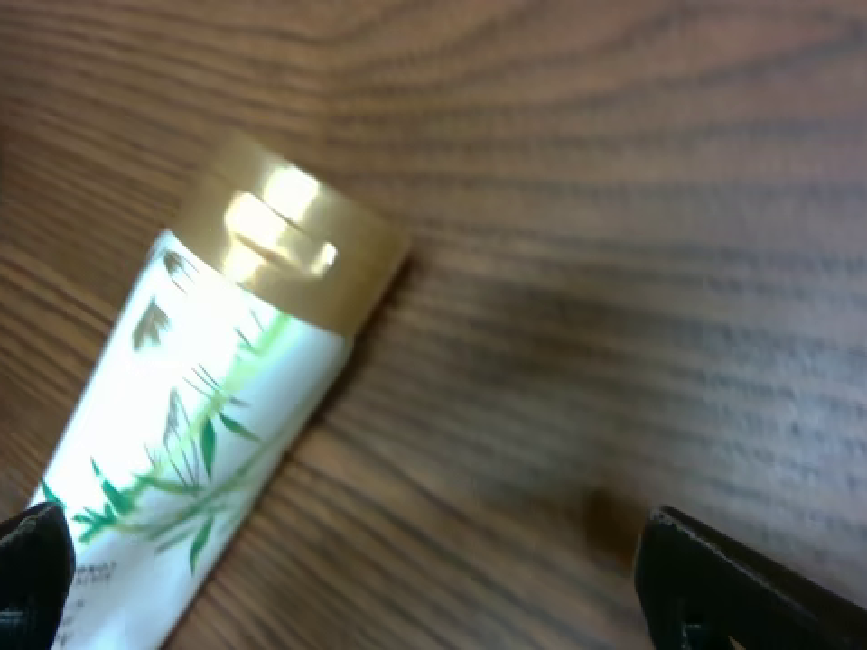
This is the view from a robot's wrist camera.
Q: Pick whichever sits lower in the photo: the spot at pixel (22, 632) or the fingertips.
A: the spot at pixel (22, 632)
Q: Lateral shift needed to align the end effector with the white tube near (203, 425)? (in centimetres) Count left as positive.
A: 3.0
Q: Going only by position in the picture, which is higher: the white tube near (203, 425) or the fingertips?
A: the white tube near (203, 425)
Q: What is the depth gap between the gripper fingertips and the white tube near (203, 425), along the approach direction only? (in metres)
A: 0.028
